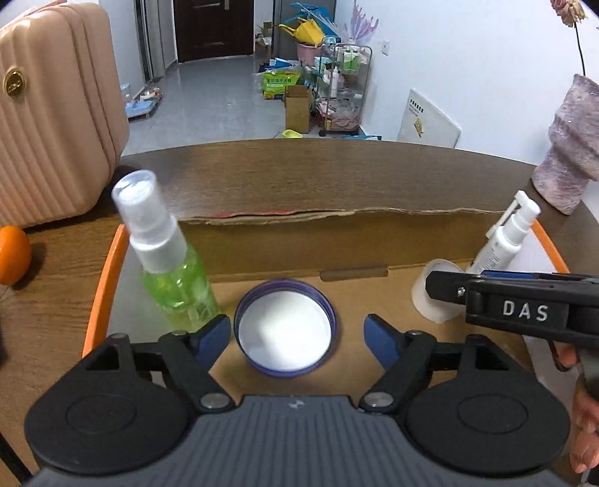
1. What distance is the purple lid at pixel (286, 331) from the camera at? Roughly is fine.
18cm
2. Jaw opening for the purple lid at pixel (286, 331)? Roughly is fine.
7cm
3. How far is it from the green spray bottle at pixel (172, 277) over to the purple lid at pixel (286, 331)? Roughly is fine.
9cm
